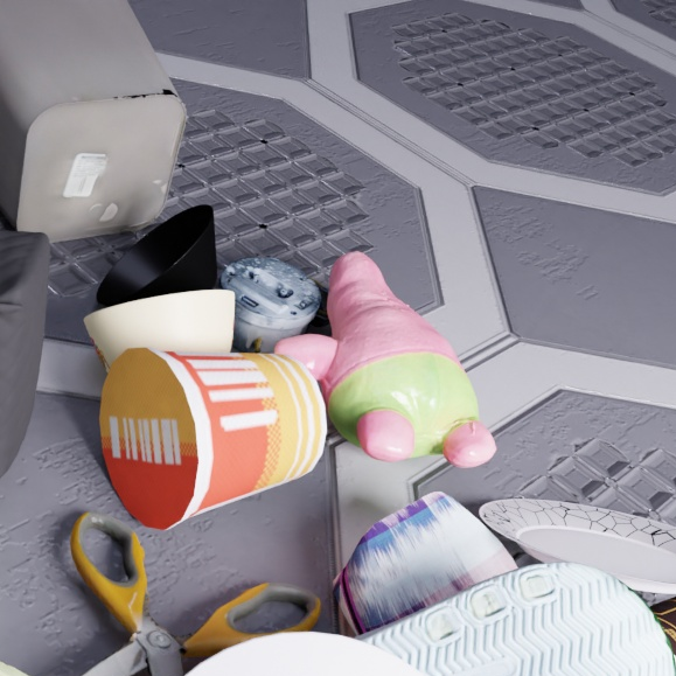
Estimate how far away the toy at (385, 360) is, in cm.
85.7
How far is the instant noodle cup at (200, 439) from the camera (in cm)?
75.8
